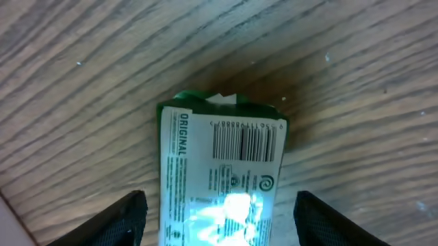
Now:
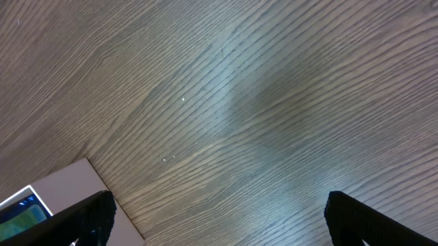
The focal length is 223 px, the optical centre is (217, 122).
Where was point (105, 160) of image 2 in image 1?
out of view
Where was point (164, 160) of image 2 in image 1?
hidden
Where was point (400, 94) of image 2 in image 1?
out of view
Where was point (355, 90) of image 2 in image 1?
out of view
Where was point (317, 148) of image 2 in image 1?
out of view
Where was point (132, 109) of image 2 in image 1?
out of view
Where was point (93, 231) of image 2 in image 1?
on the gripper
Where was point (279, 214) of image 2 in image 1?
out of view
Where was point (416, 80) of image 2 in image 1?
out of view
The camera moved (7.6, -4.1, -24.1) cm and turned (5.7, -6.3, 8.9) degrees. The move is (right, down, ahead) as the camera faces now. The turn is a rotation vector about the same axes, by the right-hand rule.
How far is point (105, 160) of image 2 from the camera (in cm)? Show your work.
Match in image 1: out of view, so can't triangulate
Estimated depth ~ 38.4 cm
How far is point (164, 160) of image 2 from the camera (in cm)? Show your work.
Match in image 1: hidden, so can't triangulate
Estimated depth ~ 36.5 cm
